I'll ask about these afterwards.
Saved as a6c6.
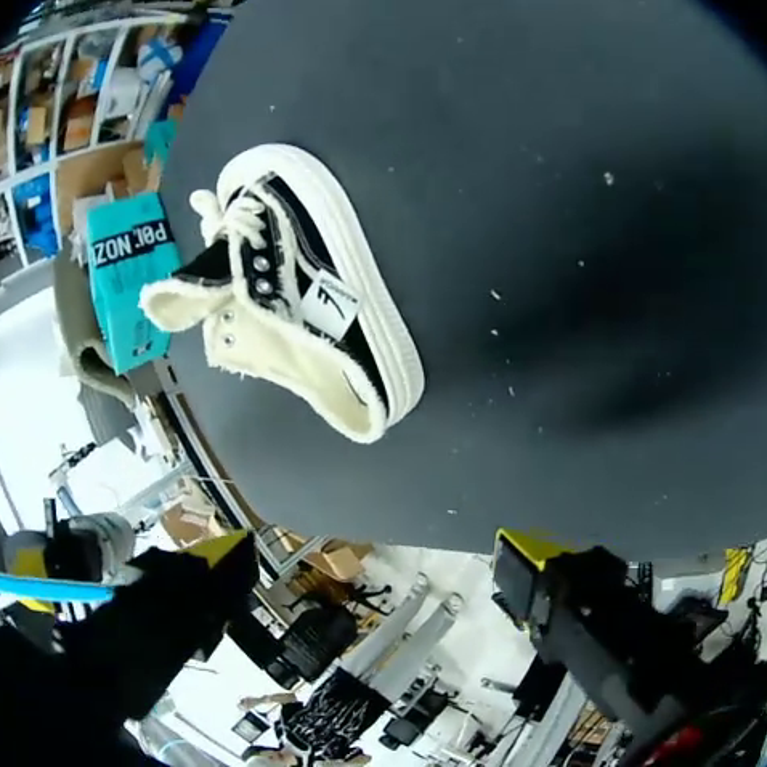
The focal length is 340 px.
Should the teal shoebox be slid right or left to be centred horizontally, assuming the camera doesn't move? Right
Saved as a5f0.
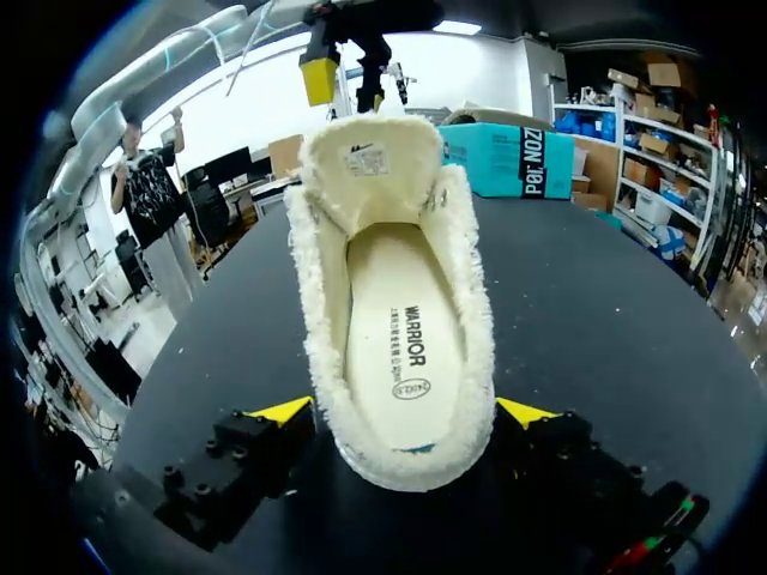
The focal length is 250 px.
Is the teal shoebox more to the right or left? Right
